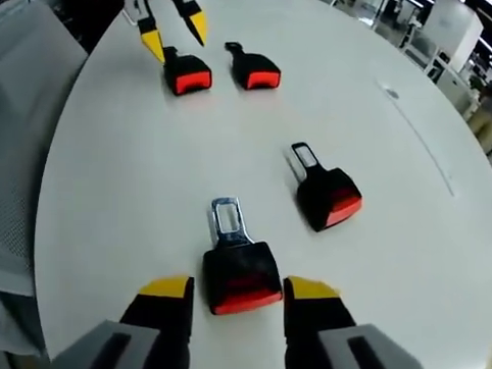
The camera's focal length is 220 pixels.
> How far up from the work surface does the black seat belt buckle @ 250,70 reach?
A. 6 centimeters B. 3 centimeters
B
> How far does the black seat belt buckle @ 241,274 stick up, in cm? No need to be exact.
3 centimeters
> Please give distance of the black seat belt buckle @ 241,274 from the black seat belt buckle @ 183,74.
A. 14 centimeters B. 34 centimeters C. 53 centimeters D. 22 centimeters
D
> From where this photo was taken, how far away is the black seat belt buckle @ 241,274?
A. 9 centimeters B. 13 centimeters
B
